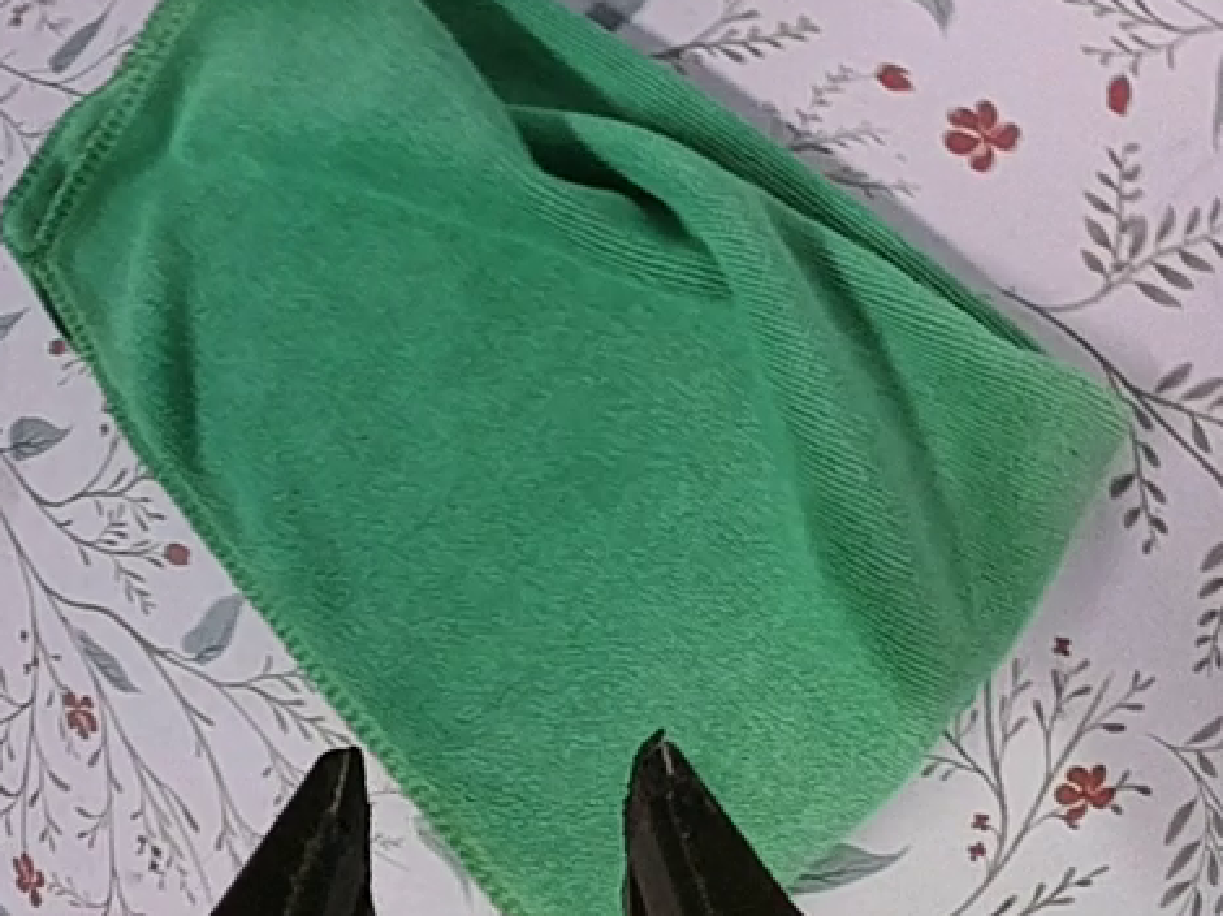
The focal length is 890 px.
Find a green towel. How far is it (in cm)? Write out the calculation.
Location: (581, 433)
Opposite edges: (309, 672), (731, 116)
Span in the image = sqrt((731 - 309)**2 + (672 - 116)**2) = 698 px
Actual span ~ 15.6 cm
Distance from the camera = focal length * actual span / span in the image = 890 * 15.6 / 698 = 19.9 cm
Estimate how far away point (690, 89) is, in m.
0.186
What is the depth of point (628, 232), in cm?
17.9
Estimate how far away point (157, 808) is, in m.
0.216
